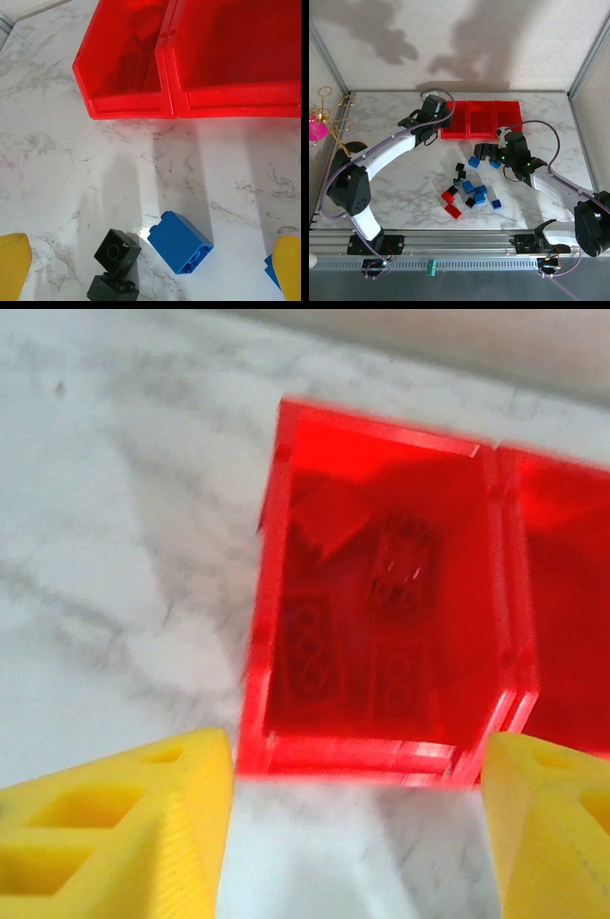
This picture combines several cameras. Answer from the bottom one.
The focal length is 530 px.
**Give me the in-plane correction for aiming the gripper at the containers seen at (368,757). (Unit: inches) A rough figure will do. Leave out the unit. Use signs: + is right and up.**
0, -5

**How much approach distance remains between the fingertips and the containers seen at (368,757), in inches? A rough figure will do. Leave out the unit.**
4

